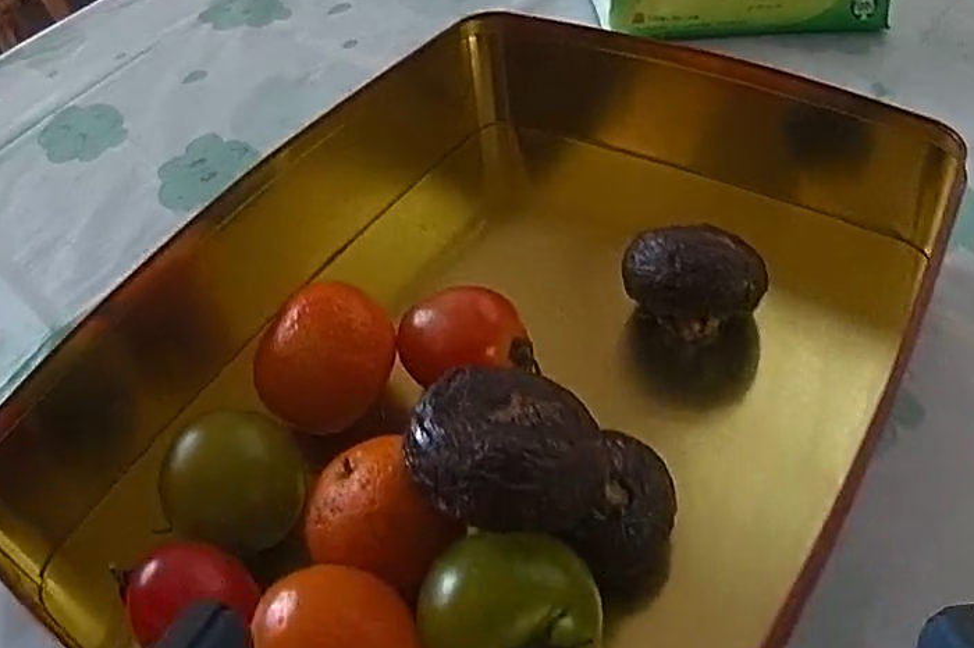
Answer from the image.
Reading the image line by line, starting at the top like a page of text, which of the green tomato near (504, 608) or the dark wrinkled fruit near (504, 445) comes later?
the green tomato
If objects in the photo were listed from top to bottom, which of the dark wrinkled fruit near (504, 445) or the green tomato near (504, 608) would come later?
the green tomato
